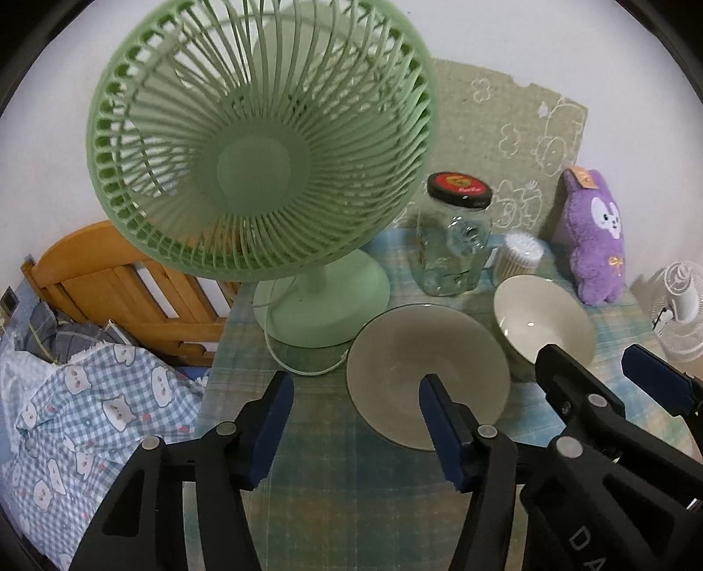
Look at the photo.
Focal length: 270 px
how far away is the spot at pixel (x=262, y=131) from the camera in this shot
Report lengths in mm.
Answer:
92 millimeters
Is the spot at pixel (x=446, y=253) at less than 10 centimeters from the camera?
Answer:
no
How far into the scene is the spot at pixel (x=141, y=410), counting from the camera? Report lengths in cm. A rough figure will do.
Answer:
45 centimeters
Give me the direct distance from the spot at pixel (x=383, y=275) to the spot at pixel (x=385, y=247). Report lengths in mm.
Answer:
67 millimeters
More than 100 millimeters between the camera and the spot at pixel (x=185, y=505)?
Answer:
yes
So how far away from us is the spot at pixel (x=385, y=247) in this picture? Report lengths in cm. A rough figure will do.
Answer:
39 centimeters
